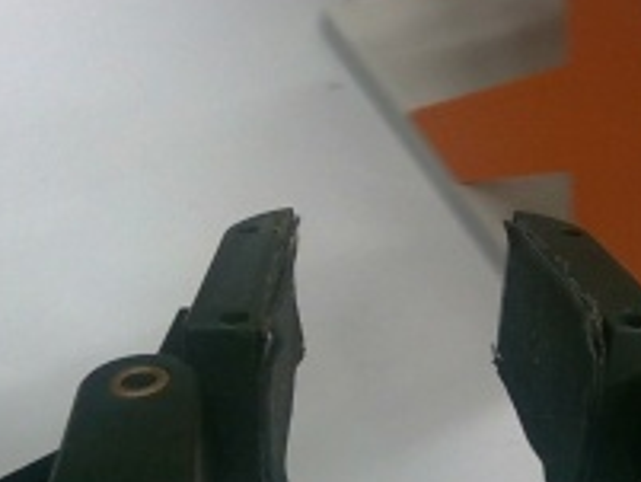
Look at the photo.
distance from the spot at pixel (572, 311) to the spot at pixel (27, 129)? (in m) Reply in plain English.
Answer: The segment joining the spot at pixel (572, 311) and the spot at pixel (27, 129) has a length of 0.242 m.
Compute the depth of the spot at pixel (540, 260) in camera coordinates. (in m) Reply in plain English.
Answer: The spot at pixel (540, 260) has a depth from the camera of 0.092 m.
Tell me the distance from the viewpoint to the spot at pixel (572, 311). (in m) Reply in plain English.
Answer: From the viewpoint of this photo, the spot at pixel (572, 311) is 0.081 m away.
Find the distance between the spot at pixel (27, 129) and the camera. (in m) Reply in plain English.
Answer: The distance from the camera to the spot at pixel (27, 129) is 0.270 m.
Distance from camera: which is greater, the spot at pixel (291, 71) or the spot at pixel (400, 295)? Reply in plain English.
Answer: As for the spot at pixel (291, 71) and the spot at pixel (400, 295), the farther away is the spot at pixel (291, 71).
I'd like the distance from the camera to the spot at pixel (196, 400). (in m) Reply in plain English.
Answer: The depth of the spot at pixel (196, 400) is 0.068 m.
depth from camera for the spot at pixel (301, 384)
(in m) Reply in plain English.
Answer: The estimated depth of the spot at pixel (301, 384) from the camera is 0.227 m.
